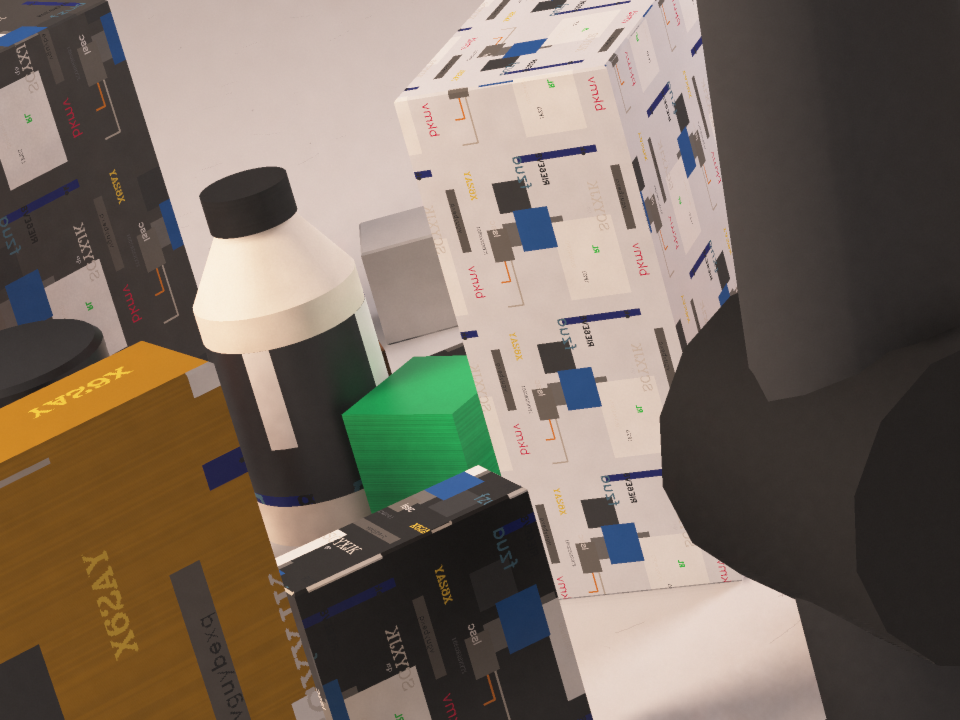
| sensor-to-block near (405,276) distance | 1390 millimetres. |
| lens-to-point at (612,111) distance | 1070 millimetres. |
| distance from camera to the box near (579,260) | 1094 millimetres. |
